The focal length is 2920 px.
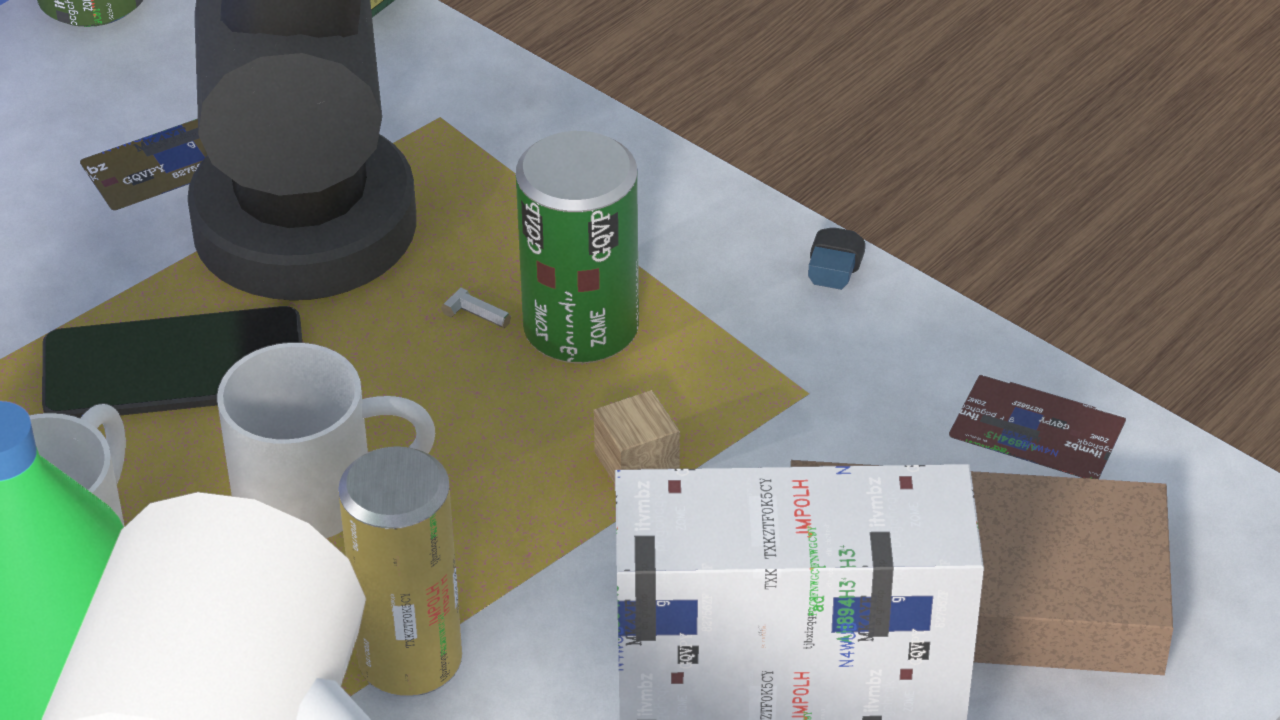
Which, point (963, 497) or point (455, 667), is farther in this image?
point (455, 667)

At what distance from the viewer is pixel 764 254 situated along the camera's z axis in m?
1.714

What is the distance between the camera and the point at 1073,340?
8.451 feet

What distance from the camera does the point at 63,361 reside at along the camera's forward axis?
1.641m

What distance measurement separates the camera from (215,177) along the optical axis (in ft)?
5.618

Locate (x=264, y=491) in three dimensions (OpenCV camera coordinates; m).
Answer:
(-0.196, 0.069, 1.528)

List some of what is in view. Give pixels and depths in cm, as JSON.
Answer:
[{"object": "hex key", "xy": [475, 308], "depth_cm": 167.2}, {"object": "card", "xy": [1038, 427], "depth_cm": 160.9}]

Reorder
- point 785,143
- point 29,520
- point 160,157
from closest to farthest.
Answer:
point 29,520, point 160,157, point 785,143

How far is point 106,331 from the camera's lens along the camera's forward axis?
1658 millimetres

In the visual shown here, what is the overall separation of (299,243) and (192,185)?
8.5 centimetres

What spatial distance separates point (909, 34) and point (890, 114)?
0.127 metres

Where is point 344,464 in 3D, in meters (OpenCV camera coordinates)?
(-0.154, 0.055, 1.529)

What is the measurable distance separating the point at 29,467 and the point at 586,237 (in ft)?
1.516

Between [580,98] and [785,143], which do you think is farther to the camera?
[785,143]

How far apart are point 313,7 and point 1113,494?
49.9cm

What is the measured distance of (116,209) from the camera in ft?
5.727

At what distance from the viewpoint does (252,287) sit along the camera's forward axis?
5.517ft

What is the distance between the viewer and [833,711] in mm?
1343
